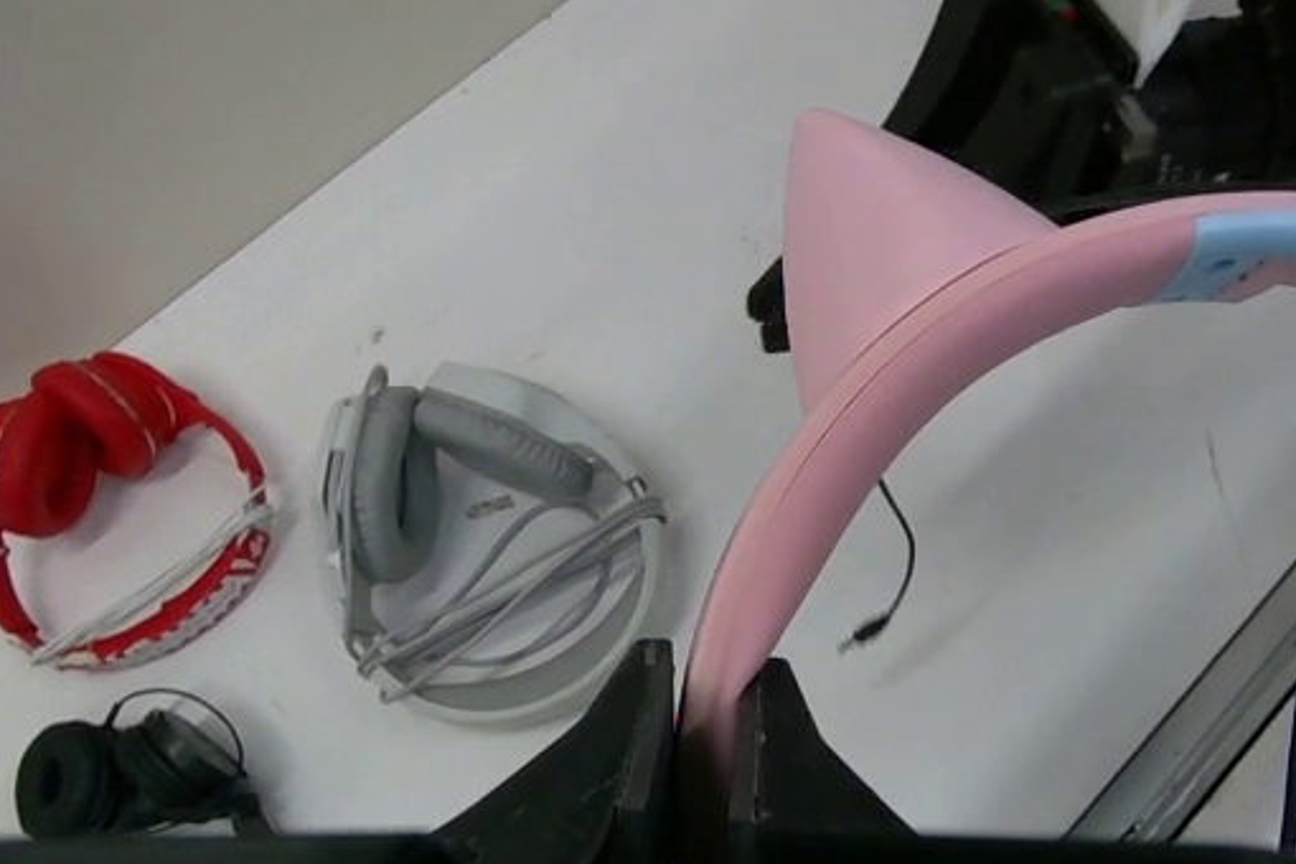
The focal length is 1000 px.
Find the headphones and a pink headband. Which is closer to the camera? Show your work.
Headphones: pixel (97, 415), depth: about 60.8 cm
Pink headband: pixel (926, 280), depth: about 13.0 cm
Depths: 13.0 < 60.8
Answer: pink headband
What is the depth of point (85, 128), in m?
0.605
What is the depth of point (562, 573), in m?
0.593
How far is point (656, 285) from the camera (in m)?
0.692
